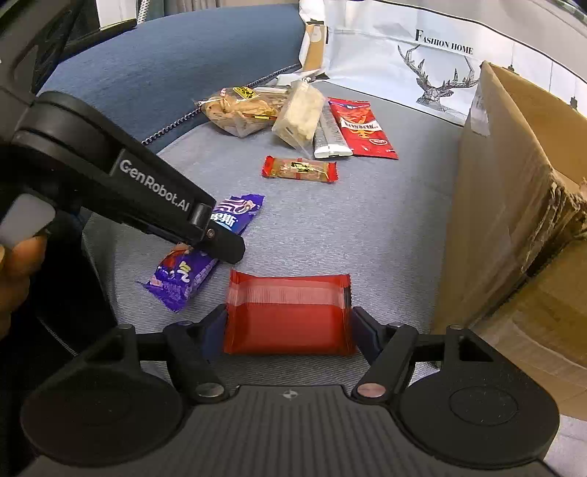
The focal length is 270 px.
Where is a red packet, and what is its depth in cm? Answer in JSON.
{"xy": [276, 315], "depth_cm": 13.3}
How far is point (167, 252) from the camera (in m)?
0.20
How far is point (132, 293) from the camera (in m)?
0.17
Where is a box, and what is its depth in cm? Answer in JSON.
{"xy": [514, 269], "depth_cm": 7.5}
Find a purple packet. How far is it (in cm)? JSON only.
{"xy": [180, 274], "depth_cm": 14.8}
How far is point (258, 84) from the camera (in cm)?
38.3
